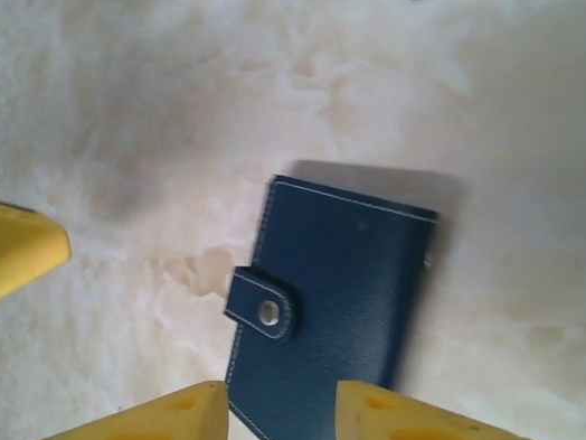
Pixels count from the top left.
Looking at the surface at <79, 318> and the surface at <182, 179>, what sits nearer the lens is the surface at <182, 179>.
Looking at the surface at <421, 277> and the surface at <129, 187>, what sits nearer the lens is the surface at <421, 277>.
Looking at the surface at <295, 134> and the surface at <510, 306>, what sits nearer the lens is the surface at <510, 306>.
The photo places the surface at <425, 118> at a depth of 15.5cm.
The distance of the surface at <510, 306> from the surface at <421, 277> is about 2.8cm.
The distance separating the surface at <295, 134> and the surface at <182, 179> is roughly 8.4cm.
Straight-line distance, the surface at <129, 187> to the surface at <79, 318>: 11.5cm.
